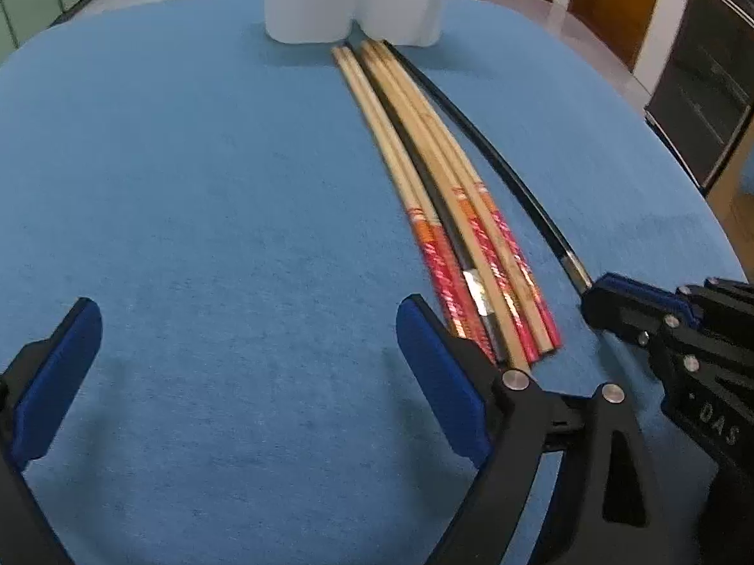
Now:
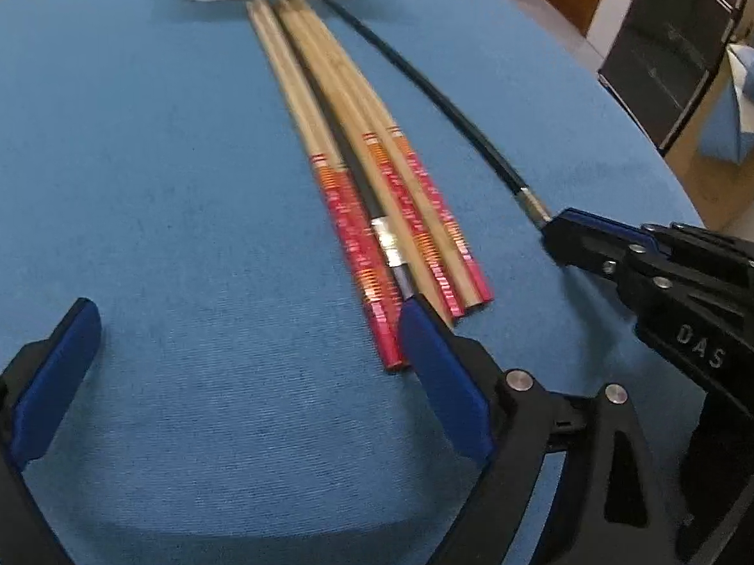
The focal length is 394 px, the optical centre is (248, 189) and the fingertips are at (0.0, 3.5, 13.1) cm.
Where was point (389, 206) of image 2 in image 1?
[478, 258]
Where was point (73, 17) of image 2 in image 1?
[156, 48]
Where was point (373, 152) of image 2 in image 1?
[463, 207]
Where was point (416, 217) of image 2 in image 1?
[501, 270]
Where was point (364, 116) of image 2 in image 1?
[453, 171]
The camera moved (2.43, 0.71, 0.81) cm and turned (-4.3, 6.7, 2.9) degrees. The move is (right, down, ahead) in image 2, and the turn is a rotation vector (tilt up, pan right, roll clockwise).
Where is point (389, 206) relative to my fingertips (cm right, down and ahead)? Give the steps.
Match in image 1: (478, 258)
Lens distortion: too large to triangulate
Depth ≈ 14.3 cm
Right of the camera ≈ 5.3 cm
Down from the camera ≈ 0.6 cm
Offset = (right, down, depth) - fingertips = (5.3, 0.6, 14.3) - (0.0, 3.5, 13.1) = (5.3, -2.9, 1.2) cm
Between the fingers? no
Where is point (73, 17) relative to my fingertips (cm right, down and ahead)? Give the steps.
Match in image 1: (156, 48)
Lens distortion: too large to triangulate
Depth ≈ 25.4 cm
Right of the camera ≈ -13.1 cm
Down from the camera ≈ -12.9 cm
Offset = (right, down, depth) - fingertips = (-13.1, -12.9, 25.4) - (0.0, 3.5, 13.1) = (-13.1, -16.4, 12.3) cm
Between the fingers? no
